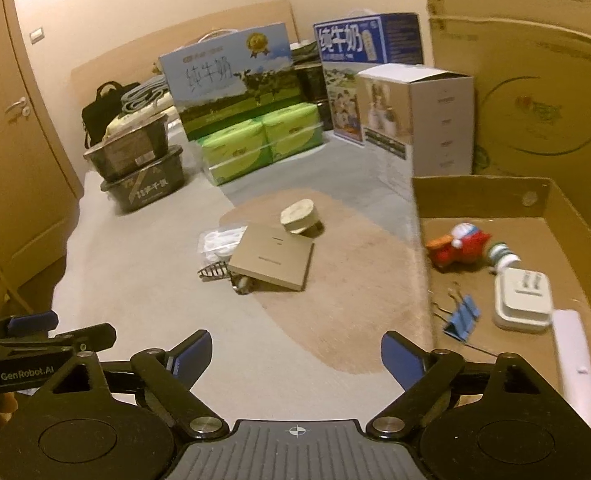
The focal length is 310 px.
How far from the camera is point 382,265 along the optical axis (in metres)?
0.349

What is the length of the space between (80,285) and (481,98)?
0.716 metres

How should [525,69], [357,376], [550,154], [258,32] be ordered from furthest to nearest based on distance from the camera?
1. [258,32]
2. [550,154]
3. [525,69]
4. [357,376]

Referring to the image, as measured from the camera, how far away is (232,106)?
0.601 metres

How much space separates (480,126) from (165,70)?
0.565 meters

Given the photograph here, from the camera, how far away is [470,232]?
0.964 ft

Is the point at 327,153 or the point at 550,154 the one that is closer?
the point at 550,154

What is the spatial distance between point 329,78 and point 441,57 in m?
0.274

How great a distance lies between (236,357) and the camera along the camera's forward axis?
0.947 feet

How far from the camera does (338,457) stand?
4.6 centimetres

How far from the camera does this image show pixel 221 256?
399 mm

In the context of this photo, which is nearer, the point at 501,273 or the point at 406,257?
the point at 501,273

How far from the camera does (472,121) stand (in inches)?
15.35

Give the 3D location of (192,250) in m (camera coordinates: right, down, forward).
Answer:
(-0.154, 0.015, 0.451)

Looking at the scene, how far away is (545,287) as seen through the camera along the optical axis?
22.8cm

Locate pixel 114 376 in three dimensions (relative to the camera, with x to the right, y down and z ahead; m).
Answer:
(-0.056, 0.041, 0.077)

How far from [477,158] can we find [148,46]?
5.312 ft

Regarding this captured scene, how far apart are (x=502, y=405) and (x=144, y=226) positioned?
0.612 metres

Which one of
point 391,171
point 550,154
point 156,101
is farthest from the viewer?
point 156,101

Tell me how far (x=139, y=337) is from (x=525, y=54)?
1.977 feet

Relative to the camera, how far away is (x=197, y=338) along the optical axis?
0.382 feet

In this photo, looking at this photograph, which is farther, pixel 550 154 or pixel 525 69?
pixel 550 154

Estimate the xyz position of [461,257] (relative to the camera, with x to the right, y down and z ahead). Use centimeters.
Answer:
(17.5, 1.6, 29.5)
